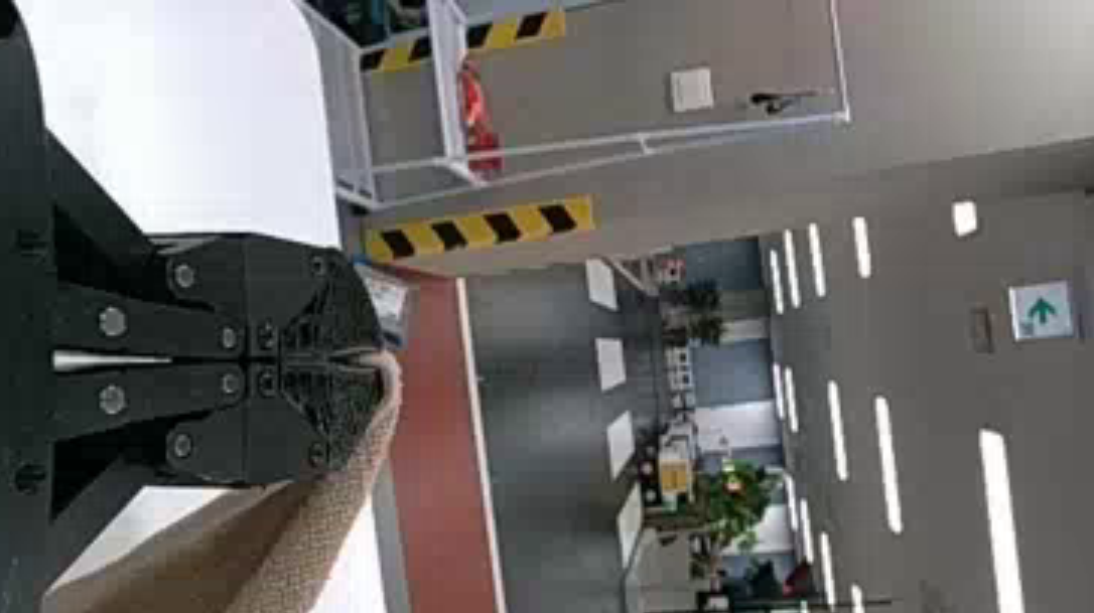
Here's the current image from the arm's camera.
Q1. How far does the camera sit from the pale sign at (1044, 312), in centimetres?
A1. approx. 273.4 centimetres

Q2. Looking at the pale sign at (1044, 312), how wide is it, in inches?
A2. approx. 9.0 inches

